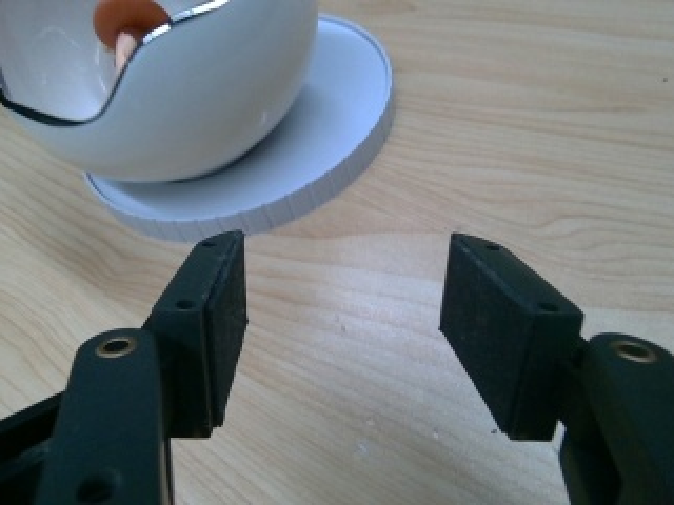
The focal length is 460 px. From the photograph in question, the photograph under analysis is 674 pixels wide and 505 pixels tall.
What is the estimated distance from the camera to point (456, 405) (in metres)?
0.14

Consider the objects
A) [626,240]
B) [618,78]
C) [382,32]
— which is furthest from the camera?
[382,32]

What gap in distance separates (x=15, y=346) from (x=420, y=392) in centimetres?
16.6

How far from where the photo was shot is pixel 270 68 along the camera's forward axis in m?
0.16

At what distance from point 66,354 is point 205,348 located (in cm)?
13.7

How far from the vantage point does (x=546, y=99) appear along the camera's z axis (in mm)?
219

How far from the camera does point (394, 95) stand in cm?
23.9

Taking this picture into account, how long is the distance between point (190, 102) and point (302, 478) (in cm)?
12.5

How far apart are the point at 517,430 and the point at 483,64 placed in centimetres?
21.1

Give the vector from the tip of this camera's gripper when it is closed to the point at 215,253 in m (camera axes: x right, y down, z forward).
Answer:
(-0.027, -0.008, -0.017)

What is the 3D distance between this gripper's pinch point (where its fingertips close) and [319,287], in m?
0.07

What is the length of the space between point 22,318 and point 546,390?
207 millimetres

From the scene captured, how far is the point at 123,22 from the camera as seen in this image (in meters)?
0.20

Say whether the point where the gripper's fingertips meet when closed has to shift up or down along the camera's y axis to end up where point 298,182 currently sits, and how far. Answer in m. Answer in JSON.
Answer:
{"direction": "up", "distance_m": 0.038}

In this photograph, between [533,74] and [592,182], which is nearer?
[592,182]

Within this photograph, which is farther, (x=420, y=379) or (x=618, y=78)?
(x=618, y=78)

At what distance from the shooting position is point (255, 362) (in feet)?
0.54

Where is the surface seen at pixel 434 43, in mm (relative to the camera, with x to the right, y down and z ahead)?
(55, -118, 260)

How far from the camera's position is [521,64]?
0.24 metres

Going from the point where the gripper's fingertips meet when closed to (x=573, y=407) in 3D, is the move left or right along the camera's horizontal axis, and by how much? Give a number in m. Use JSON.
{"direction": "right", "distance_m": 0.036}

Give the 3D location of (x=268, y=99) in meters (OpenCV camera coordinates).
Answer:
(-0.025, -0.056, 0.167)

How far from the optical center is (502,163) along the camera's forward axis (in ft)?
0.66

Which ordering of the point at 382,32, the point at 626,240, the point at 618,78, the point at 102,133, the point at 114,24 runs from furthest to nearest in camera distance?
the point at 382,32 → the point at 618,78 → the point at 114,24 → the point at 626,240 → the point at 102,133

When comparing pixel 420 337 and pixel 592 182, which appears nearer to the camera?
pixel 420 337

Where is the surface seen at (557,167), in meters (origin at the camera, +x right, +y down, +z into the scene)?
(0.091, -0.035, 0.195)

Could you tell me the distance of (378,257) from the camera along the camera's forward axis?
0.595ft

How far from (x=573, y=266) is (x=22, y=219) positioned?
0.847 ft
